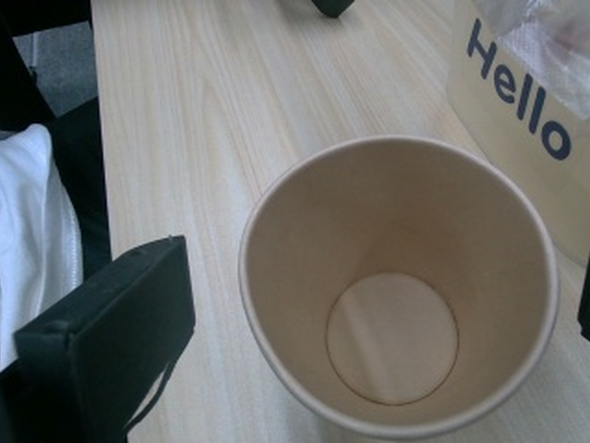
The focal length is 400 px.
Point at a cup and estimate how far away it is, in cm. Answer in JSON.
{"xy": [399, 266], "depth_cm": 16.9}
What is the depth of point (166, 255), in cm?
7.4
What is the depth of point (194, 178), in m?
0.21
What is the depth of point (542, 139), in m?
0.15
